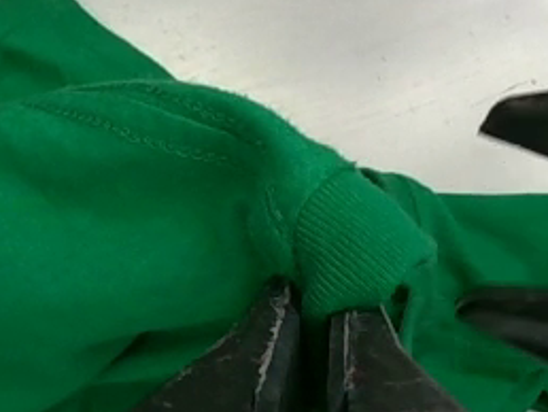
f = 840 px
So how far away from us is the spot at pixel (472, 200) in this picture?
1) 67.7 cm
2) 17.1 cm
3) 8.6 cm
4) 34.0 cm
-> 4
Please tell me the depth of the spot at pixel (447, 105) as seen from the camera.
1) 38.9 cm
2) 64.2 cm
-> 1
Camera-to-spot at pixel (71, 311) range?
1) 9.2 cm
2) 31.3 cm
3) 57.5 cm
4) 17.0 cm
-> 4
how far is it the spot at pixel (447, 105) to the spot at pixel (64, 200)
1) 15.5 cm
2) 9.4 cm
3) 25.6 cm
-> 3
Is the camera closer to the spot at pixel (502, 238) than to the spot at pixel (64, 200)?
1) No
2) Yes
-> 1
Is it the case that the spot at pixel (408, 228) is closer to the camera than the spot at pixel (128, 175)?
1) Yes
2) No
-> 1
